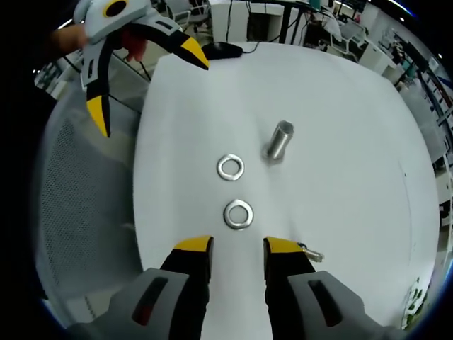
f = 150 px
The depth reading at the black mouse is 27.0 centimeters.
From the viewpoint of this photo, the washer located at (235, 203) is 18.0 centimeters away.
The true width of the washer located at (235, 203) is 3.5 centimeters.
